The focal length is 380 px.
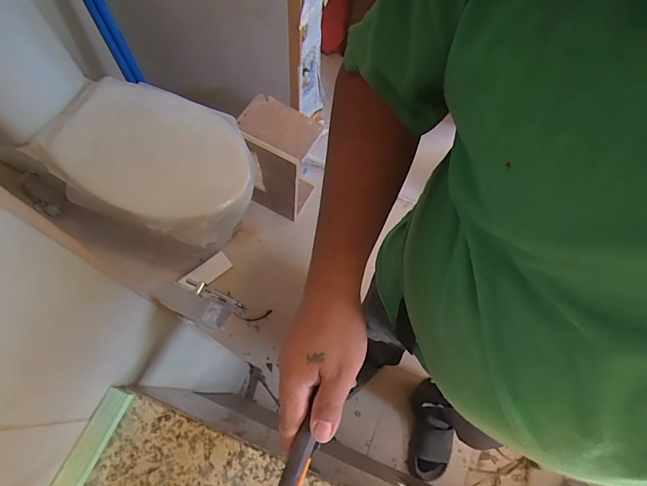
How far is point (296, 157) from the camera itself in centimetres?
109.5

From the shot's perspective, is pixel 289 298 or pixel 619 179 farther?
pixel 289 298

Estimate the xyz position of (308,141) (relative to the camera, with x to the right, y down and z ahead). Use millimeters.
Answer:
(-43, -296, 1116)

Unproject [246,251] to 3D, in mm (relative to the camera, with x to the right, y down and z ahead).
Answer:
(-281, 32, 1394)

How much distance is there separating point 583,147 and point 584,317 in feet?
0.33

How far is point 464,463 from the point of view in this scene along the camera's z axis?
117.7cm

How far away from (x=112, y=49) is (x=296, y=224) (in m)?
0.76

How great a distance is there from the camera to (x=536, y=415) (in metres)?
0.26

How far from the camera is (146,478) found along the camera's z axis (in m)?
0.36

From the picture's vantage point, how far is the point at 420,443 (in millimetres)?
1113

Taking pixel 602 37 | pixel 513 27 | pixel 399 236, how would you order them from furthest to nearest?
pixel 399 236 > pixel 513 27 > pixel 602 37

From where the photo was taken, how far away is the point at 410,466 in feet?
3.80

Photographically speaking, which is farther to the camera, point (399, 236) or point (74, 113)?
point (74, 113)

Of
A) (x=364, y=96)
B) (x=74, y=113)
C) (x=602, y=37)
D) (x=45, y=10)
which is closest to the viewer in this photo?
(x=602, y=37)

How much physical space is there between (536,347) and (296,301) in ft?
3.72

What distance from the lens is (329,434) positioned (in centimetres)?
31.0

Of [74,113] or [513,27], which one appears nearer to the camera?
[513,27]

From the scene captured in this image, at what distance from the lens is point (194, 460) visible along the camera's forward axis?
0.37 meters

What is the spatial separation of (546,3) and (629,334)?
6.53 inches

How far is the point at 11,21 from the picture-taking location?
2.991 feet

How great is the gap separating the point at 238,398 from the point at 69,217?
899 millimetres

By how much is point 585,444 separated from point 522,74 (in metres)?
0.23

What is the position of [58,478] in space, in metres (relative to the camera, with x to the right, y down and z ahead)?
(-0.236, 0.209, 0.339)
